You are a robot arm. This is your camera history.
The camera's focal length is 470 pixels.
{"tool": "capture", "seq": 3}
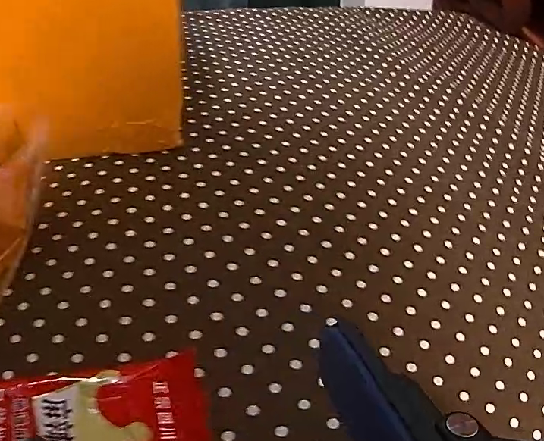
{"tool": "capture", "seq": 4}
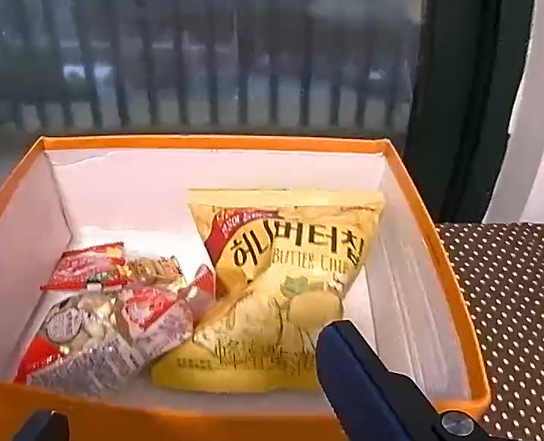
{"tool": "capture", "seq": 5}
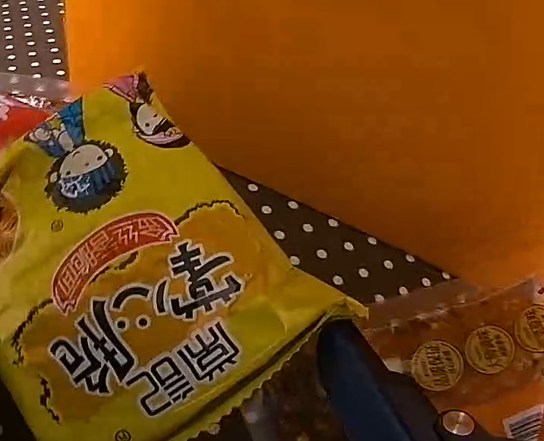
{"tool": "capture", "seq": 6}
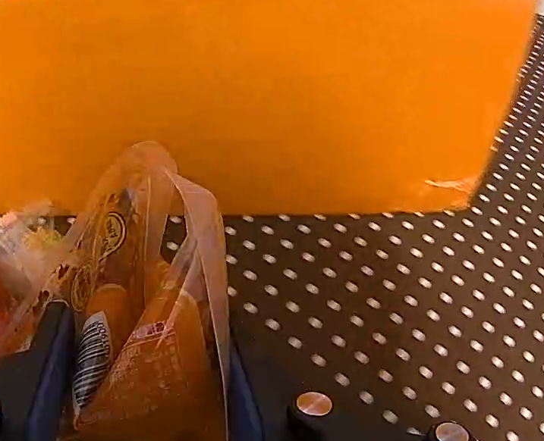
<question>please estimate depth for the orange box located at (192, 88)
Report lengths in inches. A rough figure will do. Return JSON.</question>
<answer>{"value_in": 6}</answer>
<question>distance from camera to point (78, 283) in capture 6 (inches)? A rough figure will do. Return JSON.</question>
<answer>{"value_in": 5}</answer>
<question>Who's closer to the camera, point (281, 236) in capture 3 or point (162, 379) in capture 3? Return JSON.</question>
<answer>{"value": "point (162, 379) in capture 3"}</answer>
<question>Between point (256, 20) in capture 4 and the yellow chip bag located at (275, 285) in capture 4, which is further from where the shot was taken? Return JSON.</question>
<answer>{"value": "point (256, 20) in capture 4"}</answer>
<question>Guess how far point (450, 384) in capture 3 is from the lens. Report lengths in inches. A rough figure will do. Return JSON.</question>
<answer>{"value_in": 6}</answer>
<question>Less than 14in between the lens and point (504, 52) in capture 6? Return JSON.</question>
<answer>{"value": true}</answer>
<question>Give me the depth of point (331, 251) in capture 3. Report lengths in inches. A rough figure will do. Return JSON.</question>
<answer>{"value_in": 8}</answer>
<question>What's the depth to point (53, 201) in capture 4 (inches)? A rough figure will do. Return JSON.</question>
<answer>{"value_in": 15}</answer>
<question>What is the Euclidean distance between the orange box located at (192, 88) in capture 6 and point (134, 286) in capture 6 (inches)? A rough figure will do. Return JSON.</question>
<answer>{"value_in": 3}</answer>
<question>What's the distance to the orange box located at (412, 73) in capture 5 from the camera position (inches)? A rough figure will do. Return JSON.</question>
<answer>{"value_in": 5}</answer>
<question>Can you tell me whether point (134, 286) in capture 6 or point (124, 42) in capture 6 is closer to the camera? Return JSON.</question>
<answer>{"value": "point (134, 286) in capture 6"}</answer>
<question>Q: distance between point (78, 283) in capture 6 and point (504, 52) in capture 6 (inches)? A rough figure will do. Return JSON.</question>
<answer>{"value_in": 7}</answer>
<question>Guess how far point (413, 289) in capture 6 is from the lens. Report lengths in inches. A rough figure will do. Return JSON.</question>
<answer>{"value_in": 8}</answer>
